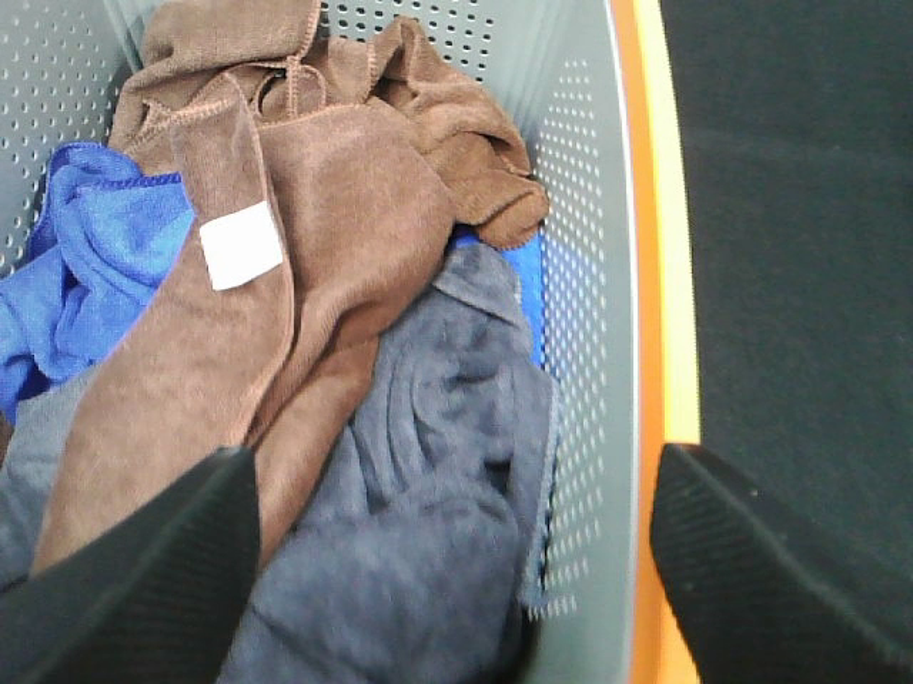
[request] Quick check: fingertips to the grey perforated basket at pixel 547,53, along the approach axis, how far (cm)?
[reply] ~29.6 cm
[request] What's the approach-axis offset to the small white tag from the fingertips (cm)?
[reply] ~17.3 cm
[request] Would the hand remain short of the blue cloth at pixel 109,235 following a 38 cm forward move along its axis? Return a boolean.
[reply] false
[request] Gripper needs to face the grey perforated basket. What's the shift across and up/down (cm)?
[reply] right by 5.3 cm, then up by 6.7 cm
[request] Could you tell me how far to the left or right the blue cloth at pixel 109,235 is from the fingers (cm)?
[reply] left by 15.1 cm
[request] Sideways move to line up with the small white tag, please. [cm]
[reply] left by 8.2 cm
